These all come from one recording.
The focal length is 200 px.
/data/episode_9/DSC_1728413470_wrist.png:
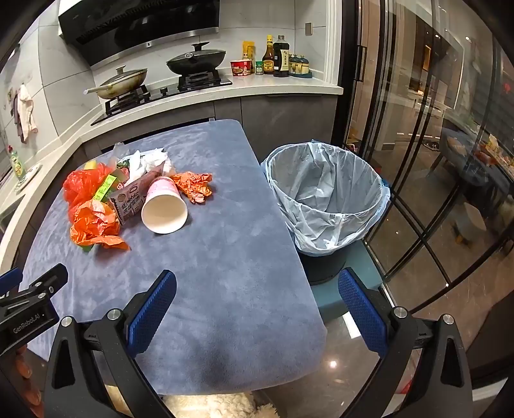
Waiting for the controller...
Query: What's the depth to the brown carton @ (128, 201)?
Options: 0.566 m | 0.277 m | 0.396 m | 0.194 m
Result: 0.277 m
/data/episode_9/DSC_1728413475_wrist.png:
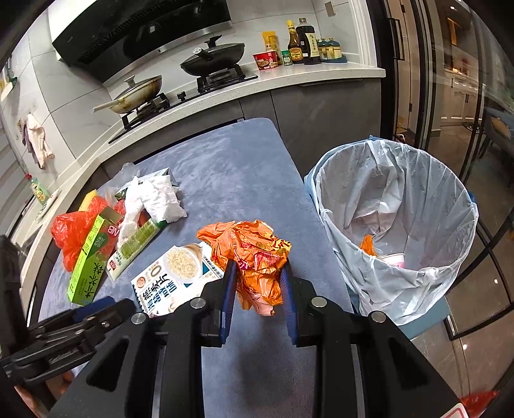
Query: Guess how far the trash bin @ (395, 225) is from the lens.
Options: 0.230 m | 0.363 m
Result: 0.363 m
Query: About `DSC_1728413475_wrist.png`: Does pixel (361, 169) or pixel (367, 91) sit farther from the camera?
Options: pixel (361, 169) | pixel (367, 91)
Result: pixel (367, 91)
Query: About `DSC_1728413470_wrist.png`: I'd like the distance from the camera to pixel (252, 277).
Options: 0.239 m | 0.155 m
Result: 0.239 m
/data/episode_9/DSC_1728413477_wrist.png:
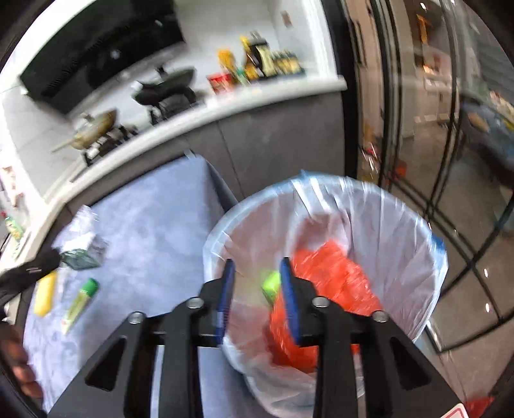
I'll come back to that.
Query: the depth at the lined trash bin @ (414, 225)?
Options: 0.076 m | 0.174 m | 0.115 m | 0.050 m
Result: 0.174 m
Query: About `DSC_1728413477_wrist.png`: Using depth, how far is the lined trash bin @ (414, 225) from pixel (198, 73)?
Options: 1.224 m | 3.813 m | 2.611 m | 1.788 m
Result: 1.224 m
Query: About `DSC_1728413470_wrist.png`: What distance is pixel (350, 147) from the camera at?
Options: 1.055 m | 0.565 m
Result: 1.055 m
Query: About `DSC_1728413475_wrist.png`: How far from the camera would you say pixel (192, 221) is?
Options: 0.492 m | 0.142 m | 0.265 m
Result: 0.265 m
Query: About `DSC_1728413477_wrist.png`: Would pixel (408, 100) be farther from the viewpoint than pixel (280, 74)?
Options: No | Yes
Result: Yes
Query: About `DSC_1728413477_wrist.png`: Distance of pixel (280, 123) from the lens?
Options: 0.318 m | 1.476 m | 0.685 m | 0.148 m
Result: 0.685 m
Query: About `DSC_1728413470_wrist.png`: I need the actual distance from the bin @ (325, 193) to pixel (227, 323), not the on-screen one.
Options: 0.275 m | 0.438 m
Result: 0.438 m
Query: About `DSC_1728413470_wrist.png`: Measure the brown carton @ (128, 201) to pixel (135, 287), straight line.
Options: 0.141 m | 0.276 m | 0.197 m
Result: 0.141 m
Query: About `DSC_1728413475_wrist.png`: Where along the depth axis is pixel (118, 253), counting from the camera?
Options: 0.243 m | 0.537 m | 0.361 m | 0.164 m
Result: 0.243 m
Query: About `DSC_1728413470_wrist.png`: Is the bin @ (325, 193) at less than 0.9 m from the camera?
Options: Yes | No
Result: Yes
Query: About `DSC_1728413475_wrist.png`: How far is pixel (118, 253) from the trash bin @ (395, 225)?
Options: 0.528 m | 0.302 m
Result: 0.528 m
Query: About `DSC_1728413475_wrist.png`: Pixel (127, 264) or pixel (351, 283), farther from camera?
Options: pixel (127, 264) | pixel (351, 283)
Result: pixel (127, 264)
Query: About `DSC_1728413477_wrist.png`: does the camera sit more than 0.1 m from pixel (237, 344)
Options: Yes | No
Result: Yes
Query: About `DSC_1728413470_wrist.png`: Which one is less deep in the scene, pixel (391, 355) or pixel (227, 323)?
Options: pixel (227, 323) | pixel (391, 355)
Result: pixel (391, 355)
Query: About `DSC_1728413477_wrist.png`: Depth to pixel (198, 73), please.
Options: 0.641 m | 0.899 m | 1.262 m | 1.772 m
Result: 0.899 m
